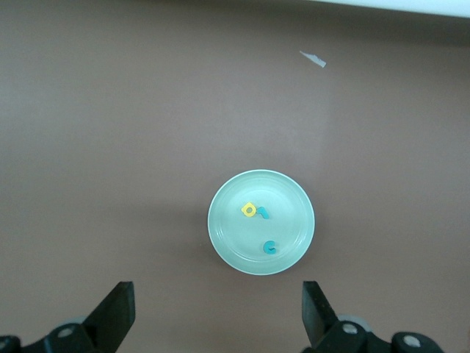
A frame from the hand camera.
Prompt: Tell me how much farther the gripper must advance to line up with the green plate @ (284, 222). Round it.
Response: 38 cm more.

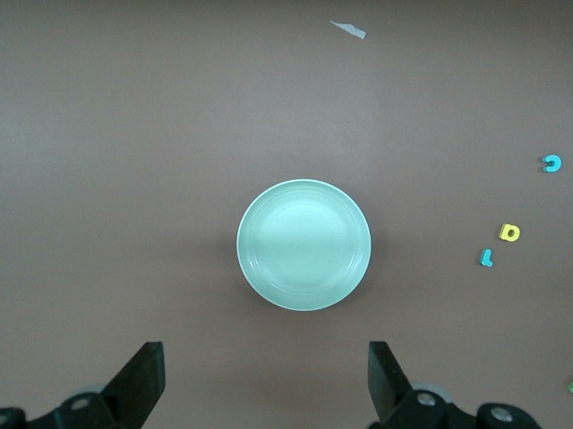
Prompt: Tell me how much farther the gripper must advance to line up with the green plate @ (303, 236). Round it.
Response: 37 cm more.

